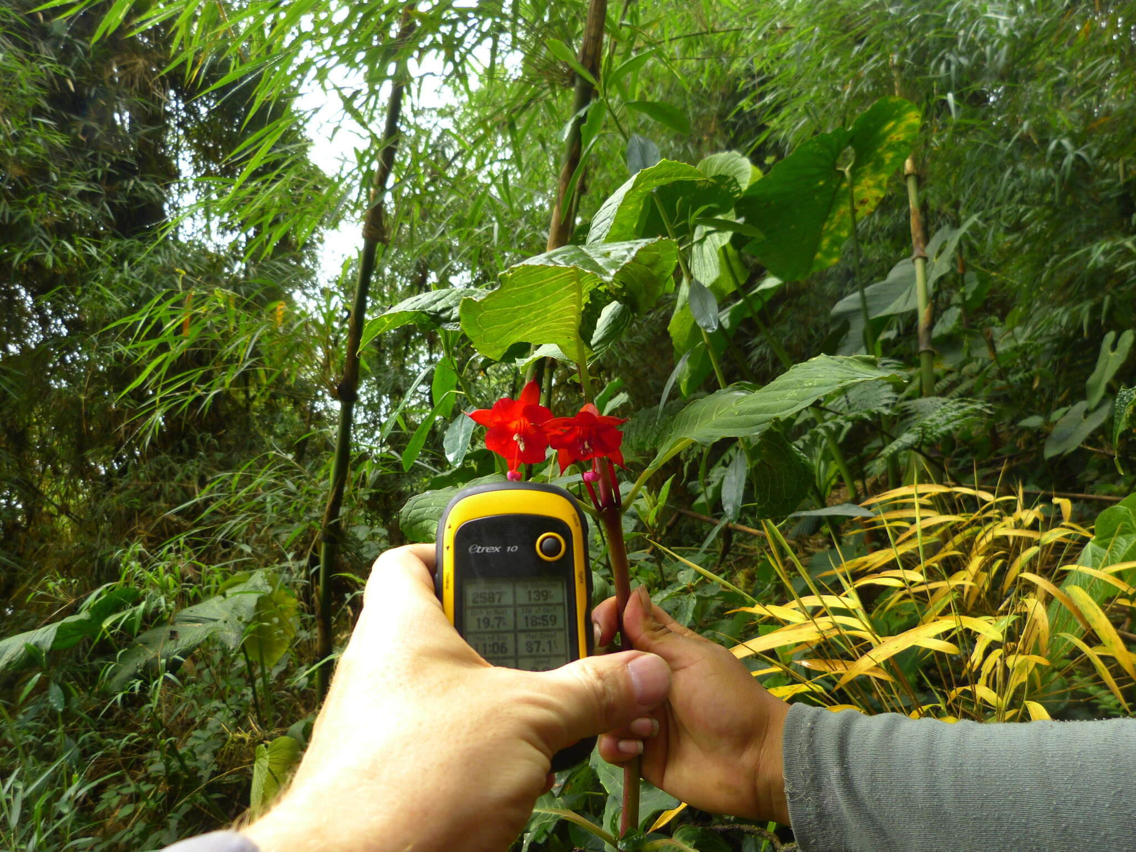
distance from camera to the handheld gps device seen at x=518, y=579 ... 310 millimeters
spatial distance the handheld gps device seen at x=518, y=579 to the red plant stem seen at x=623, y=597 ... 39 millimeters
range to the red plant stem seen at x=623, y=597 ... 307 millimeters
